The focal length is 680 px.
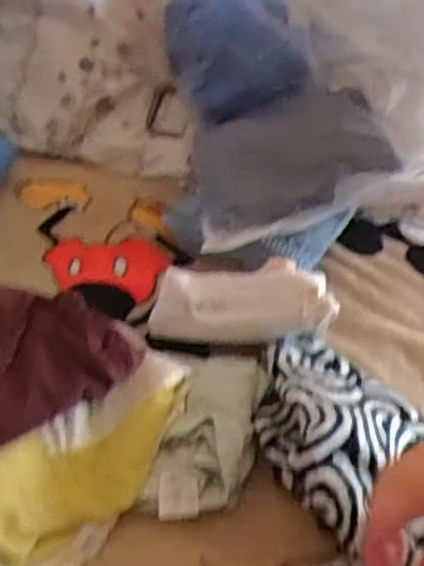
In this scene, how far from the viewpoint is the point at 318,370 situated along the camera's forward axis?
56.2cm

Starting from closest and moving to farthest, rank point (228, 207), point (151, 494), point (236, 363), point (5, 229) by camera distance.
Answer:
point (151, 494) → point (236, 363) → point (228, 207) → point (5, 229)

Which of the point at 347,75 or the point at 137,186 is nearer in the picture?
the point at 347,75

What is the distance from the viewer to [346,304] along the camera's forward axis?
0.66 m

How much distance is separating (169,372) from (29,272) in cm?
22.1

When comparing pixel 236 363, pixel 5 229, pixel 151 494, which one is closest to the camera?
pixel 151 494

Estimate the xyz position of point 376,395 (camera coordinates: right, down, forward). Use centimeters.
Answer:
(13.8, 9.3, 57.9)

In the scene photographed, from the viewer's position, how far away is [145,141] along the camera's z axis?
0.80m

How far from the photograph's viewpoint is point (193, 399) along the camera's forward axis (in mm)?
580

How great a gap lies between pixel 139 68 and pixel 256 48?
0.18m

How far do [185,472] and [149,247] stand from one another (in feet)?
0.88

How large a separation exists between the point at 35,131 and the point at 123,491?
451 millimetres

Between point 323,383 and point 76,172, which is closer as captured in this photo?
point 323,383

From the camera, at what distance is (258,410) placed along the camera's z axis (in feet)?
1.85

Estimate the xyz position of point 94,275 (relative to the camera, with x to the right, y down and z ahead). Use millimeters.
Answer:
(-121, -9, 713)

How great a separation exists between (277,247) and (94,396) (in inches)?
9.30

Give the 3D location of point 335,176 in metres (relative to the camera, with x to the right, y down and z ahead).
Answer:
(0.120, -0.104, 0.655)

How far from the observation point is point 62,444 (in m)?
0.55

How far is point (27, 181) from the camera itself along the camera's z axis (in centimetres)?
79.7

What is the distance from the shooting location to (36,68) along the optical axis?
0.81 meters

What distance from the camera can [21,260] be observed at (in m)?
0.72

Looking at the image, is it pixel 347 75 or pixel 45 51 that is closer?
pixel 347 75

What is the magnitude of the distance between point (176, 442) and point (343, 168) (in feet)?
0.98
